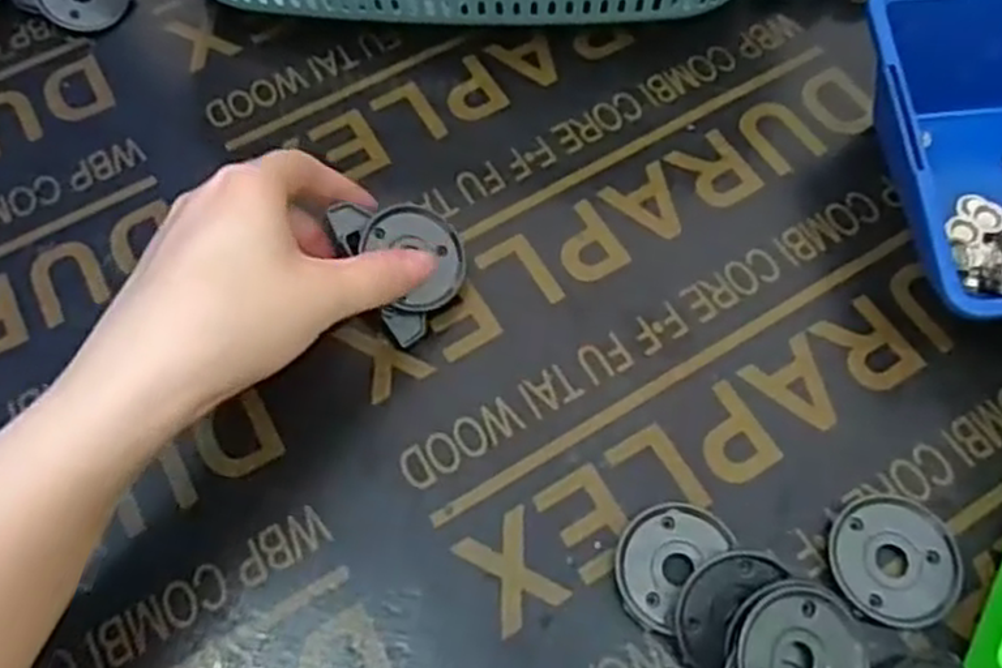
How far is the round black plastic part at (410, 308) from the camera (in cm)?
36.3
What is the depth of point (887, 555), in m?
0.308
